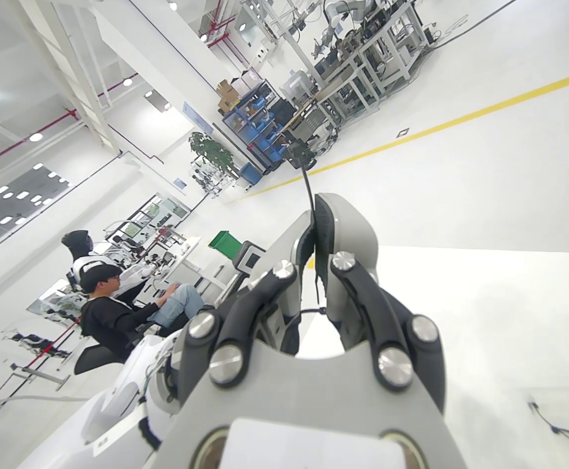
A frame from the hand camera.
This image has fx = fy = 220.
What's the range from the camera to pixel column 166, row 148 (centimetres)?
691.6 centimetres
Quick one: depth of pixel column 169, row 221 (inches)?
259.3 inches
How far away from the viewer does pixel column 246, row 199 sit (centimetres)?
505.5 centimetres
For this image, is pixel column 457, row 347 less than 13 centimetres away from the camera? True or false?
False
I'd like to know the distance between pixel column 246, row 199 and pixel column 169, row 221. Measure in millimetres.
2803 millimetres
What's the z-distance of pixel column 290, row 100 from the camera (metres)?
3.774 metres
